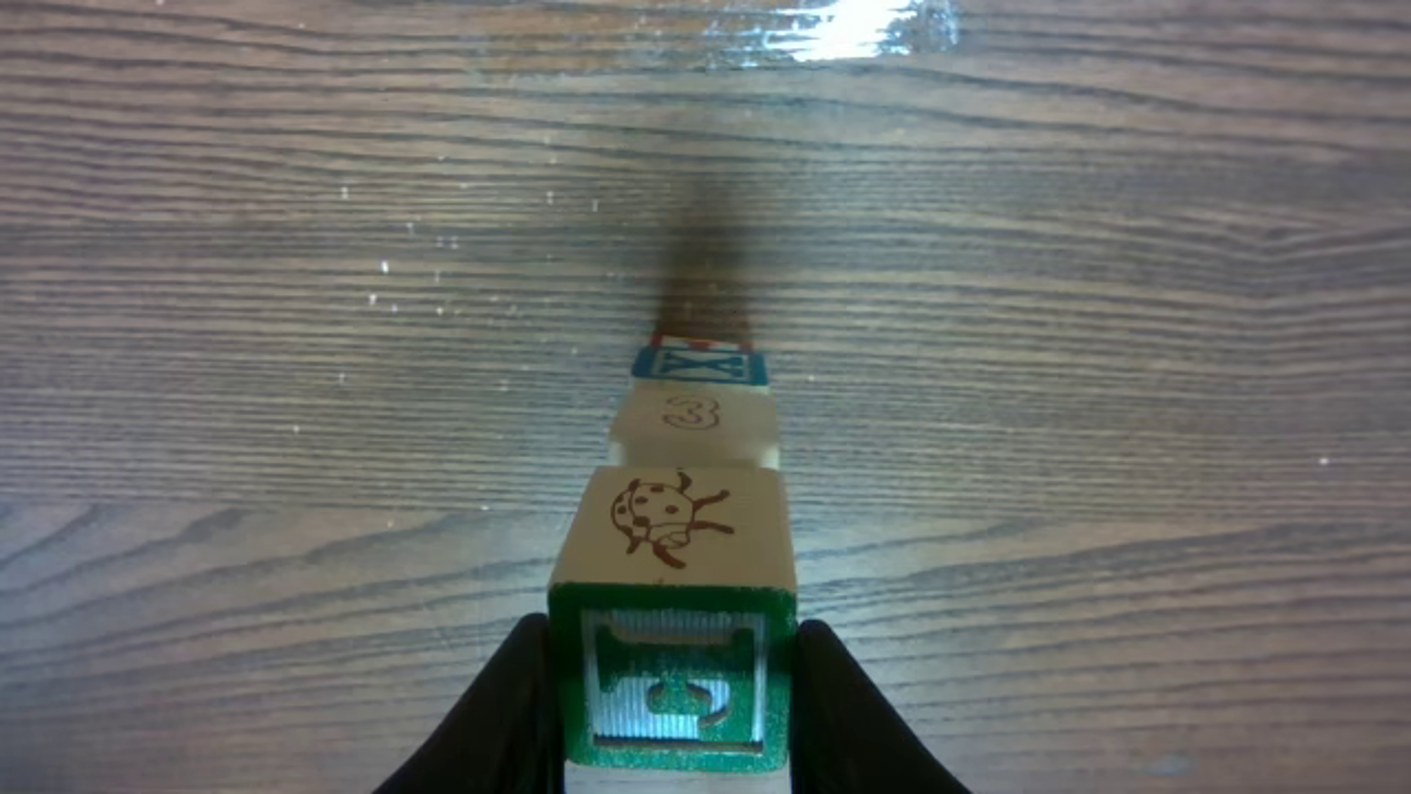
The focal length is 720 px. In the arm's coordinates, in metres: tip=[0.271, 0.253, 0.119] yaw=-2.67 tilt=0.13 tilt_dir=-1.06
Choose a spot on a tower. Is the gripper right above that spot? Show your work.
Tower: at (671, 530)
Where the gripper would land: (697, 656)
Gap right in the image ≈ -0.003 m
Gap up in the image ≈ 0.016 m
Image right, in the arm's axes = (cos(yaw), sin(yaw)) = (cos(-2.67), sin(-2.67)) = (-0.891, -0.454)
Image up, in the arm's axes = (-sin(yaw), cos(yaw)) = (0.454, -0.891)
Move = gap right × image right + gap up × image up = -0.003 × (-0.891, -0.454) + 0.016 × (0.454, -0.891) = (0.010, -0.013) m
Goal = tip + move = (0.271, 0.253) + (0.010, -0.013) = (0.281, 0.240) m
Length of the move = √(0.010² + (-0.013)²) = 0.016 m
Lined up (within 0.02 m)? 0.016 < 0.02, so yes
